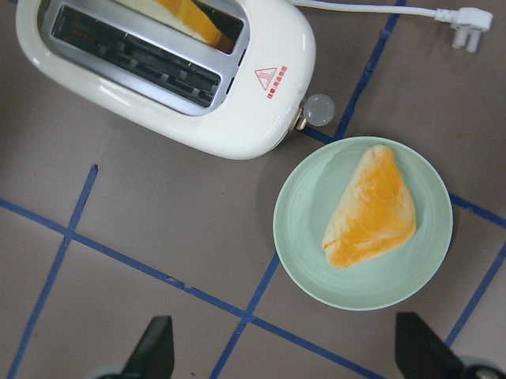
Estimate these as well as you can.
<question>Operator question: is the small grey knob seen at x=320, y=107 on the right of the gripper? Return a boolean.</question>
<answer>true</answer>
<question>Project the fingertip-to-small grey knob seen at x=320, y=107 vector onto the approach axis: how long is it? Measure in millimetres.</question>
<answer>129 millimetres</answer>
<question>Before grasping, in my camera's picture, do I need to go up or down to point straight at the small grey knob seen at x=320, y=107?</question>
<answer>up</answer>
